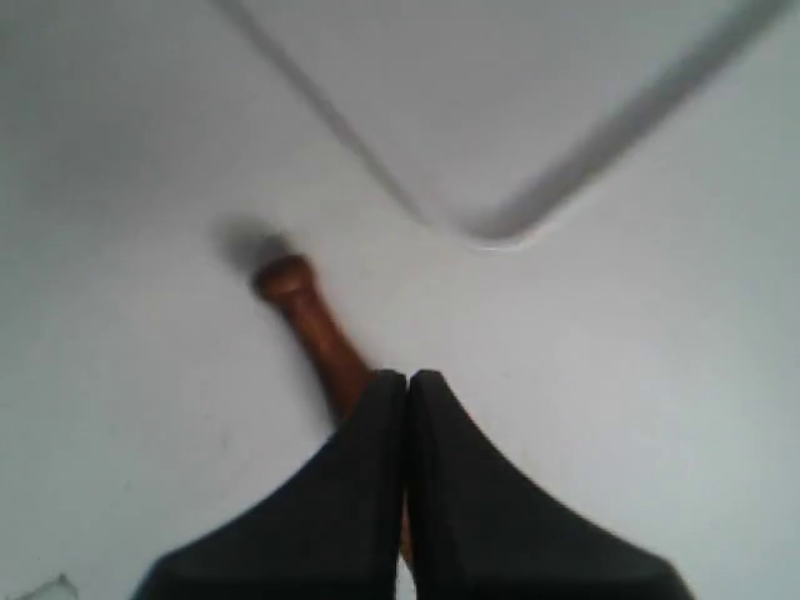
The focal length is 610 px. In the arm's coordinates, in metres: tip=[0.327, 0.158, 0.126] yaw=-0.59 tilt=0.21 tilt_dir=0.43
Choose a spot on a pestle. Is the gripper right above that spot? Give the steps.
Pestle: at (310, 323)
Spot straight below the gripper: (361, 300)
Offset right in the image ≈ -0.020 m
Offset up in the image ≈ -0.008 m
Image right, in the arm's axes = (cos(yaw), sin(yaw)) = (cos(-0.59), sin(-0.59)) = (0.831, -0.556)
Image up, in the arm's axes = (-sin(yaw), cos(yaw)) = (0.556, 0.831)
Move = offset right × image right + offset up × image up = -0.020 × (0.831, -0.556) + (-0.008) × (0.556, 0.831) = (-0.021, 0.004) m
Goal = tip + move = (0.327, 0.158) + (-0.021, 0.004) = (0.306, 0.162) m
Distance to move = √((-0.021)² + 0.004²) = 0.021 m
Lined up (within 0.02 m)? 0.021 ≥ 0.02, so no
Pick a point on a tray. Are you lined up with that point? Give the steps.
Tray: at (500, 230)
Spot straight below the gripper: (361, 300)
Offset right in the image ≈ 0.056 m
Offset up in the image ≈ 0.029 m
Image right, in the arm's axes = (cos(yaw), sin(yaw)) = (cos(-0.59), sin(-0.59)) = (0.831, -0.556)
Image up, in the arm's axes = (-sin(yaw), cos(yaw)) = (0.556, 0.831)
Move = offset right × image right + offset up × image up = 0.056 × (0.831, -0.556) + 0.029 × (0.556, 0.831) = (0.063, -0.007) m
Goal = tip + move = (0.327, 0.158) + (0.063, -0.007) = (0.390, 0.151) m
Distance to move = √(0.063² + (-0.007)²) = 0.063 m
Lined up (within 0.02 m)? 0.063 ≥ 0.02, so no
